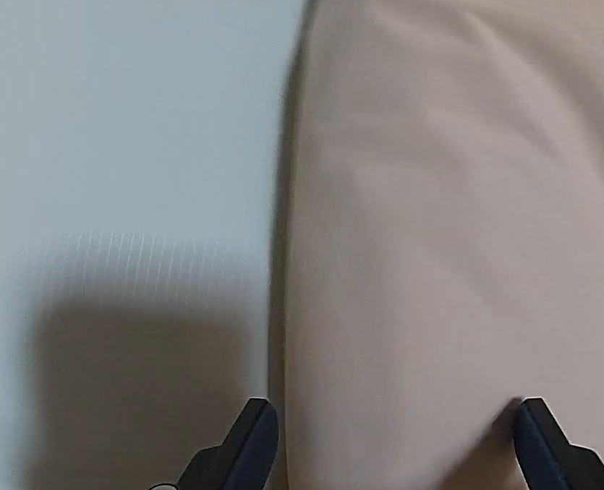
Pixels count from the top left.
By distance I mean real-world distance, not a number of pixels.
Kindly provide the distance between point (106, 251) and point (163, 201). Roughly is fine.
=> 27mm.
Can you see whether point (106, 251) or point (226, 45) is farther from the camera?
=> Point (226, 45).
Depth estimate for point (163, 201), please. Roughly is fine.
=> 156mm.
Calculate the distance from point (322, 201) to point (76, 364). Roughly is fine.
=> 99mm.
distance from camera to point (392, 241)? Roughly is fine.
=> 123mm.
Can you tell how far point (489, 277) is from the camera? Roughly is fine.
=> 121mm.
